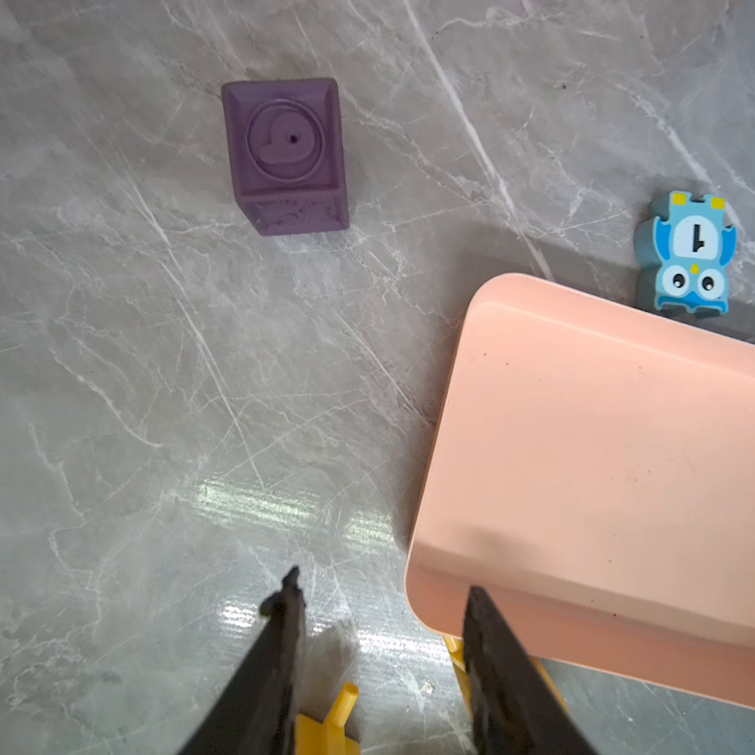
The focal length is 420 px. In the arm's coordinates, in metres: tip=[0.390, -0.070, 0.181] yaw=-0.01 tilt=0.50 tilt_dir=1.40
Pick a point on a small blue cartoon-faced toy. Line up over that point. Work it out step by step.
Small blue cartoon-faced toy: at (685, 240)
Spot straight below the gripper: (367, 465)
Gap right in the image: about 0.195 m
Gap up in the image: about 0.128 m
Image right, in the arm's axes = (cos(yaw), sin(yaw)) = (cos(-0.01), sin(-0.01)) = (1.000, -0.010)
Image up, in the arm's axes = (-sin(yaw), cos(yaw)) = (0.010, 1.000)
Move = gap right * image right + gap up * image up = 0.195 * (1.000, -0.010) + 0.128 * (0.010, 1.000) = (0.196, 0.126) m
Target = tip + move = (0.390, -0.070) + (0.196, 0.126) = (0.586, 0.056) m
Distance to move = sqrt(0.196^2 + 0.126^2) = 0.233 m
Lined up to begin with (within 0.02 m)? 0.233 >= 0.02, so no
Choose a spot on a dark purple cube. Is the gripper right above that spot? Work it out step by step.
Dark purple cube: at (282, 116)
Spot straight below the gripper: (367, 465)
Gap right in the image: about -0.042 m
Gap up in the image: about 0.171 m
Image right, in the arm's axes = (cos(yaw), sin(yaw)) = (cos(-0.01), sin(-0.01)) = (1.000, -0.010)
Image up, in the arm's axes = (-sin(yaw), cos(yaw)) = (0.010, 1.000)
Move = gap right * image right + gap up * image up = -0.042 * (1.000, -0.010) + 0.171 * (0.010, 1.000) = (-0.040, 0.171) m
Target = tip + move = (0.390, -0.070) + (-0.040, 0.171) = (0.350, 0.101) m
Distance to move = sqrt((-0.040)^2 + 0.171^2) = 0.176 m
Lined up (within 0.02 m)? 0.176 >= 0.02, so no
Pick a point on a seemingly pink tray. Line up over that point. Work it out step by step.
Seemingly pink tray: at (668, 473)
Spot straight below the gripper: (367, 465)
Gap right in the image: about 0.195 m
Gap up in the image: about -0.009 m
Image right, in the arm's axes = (cos(yaw), sin(yaw)) = (cos(-0.01), sin(-0.01)) = (1.000, -0.010)
Image up, in the arm's axes = (-sin(yaw), cos(yaw)) = (0.010, 1.000)
Move = gap right * image right + gap up * image up = 0.195 * (1.000, -0.010) + (-0.009) * (0.010, 1.000) = (0.195, -0.011) m
Target = tip + move = (0.390, -0.070) + (0.195, -0.011) = (0.585, -0.081) m
Distance to move = sqrt(0.195^2 + (-0.011)^2) = 0.195 m
Lined up to begin with (within 0.02 m)? 0.195 >= 0.02, so no
